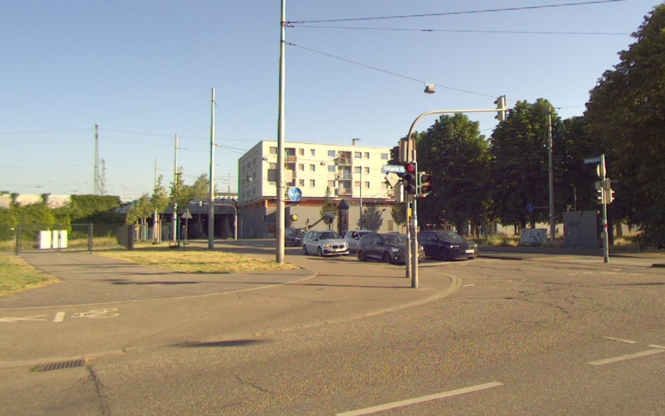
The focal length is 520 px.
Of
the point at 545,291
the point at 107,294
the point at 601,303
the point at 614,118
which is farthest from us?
the point at 614,118

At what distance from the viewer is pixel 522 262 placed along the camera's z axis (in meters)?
19.1

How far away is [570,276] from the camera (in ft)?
44.7

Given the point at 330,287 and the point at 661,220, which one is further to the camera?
the point at 661,220

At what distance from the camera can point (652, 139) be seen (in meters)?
28.9

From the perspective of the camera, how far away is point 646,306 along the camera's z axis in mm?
8488

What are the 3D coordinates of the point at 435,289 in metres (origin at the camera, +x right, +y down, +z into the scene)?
(2.50, 1.88, 12.28)

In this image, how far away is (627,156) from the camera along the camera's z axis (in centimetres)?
3210

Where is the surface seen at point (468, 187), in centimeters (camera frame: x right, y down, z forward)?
(1454, -210, 5392)

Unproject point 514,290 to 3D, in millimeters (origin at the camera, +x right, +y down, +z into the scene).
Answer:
(4205, 1836, 11583)

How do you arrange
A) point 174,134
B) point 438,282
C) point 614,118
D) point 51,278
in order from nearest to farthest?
1. point 438,282
2. point 51,278
3. point 614,118
4. point 174,134

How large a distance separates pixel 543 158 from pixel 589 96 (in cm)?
1608

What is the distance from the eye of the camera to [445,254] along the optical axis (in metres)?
24.2

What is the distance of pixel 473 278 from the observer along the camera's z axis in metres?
14.2

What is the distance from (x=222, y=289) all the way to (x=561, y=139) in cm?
4410

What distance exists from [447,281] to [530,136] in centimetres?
3679

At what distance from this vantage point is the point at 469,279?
1410 centimetres

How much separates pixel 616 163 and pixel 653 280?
23892mm

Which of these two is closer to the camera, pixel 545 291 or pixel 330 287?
pixel 545 291

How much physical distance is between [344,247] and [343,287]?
61.3 feet

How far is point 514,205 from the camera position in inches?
2015

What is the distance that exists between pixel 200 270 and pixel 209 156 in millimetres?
19296
